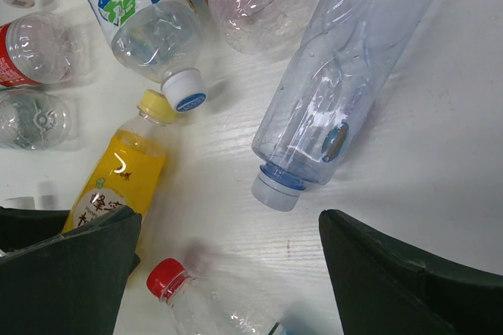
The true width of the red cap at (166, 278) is 0.032 meters.
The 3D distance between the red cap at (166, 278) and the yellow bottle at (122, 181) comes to 0.086 meters.
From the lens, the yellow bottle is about 0.260 meters away.
